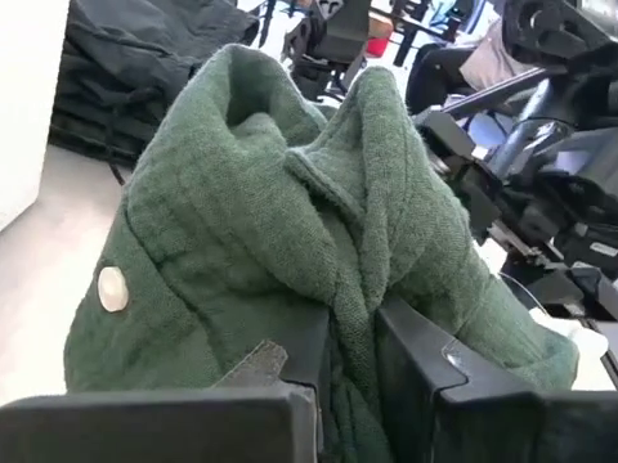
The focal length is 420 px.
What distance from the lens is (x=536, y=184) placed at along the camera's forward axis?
0.803ft

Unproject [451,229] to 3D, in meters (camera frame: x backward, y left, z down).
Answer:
(-0.101, -0.034, 0.000)

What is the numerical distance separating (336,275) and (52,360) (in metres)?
0.223

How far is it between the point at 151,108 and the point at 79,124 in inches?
2.79

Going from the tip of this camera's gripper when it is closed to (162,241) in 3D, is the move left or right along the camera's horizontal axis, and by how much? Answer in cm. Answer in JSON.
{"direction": "left", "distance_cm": 4.5}

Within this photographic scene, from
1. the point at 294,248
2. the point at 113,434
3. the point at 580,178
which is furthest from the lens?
the point at 580,178

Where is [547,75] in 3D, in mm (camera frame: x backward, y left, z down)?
(-295, -170, -111)

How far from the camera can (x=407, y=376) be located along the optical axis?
0.221 feet

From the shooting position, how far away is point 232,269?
96 mm

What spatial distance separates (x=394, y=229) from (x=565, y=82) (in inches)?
10.41

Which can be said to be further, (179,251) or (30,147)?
(30,147)

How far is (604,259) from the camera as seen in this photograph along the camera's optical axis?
65.6 cm

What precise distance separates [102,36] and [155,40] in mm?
61

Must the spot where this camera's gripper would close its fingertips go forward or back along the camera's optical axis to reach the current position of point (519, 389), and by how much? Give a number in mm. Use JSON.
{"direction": "back", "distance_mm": 53}

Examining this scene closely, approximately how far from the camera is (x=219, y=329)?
9.9cm

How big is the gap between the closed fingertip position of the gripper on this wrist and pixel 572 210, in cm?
20.5

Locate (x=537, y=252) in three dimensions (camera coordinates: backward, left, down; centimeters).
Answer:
(-25.8, -14.3, 1.3)

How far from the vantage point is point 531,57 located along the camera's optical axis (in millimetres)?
295

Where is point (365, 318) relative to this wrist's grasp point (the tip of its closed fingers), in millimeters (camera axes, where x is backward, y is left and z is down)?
(22, -1, -2)

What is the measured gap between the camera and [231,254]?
0.313 ft

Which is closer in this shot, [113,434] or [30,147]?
[113,434]

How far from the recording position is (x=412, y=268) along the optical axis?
9.8 centimetres

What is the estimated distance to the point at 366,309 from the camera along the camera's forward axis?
0.294ft

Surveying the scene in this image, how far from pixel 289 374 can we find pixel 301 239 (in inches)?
1.26

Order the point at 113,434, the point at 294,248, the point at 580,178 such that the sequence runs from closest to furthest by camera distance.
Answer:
the point at 113,434
the point at 294,248
the point at 580,178

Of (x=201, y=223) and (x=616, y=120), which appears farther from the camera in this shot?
(x=616, y=120)

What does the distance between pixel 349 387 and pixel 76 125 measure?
380 millimetres
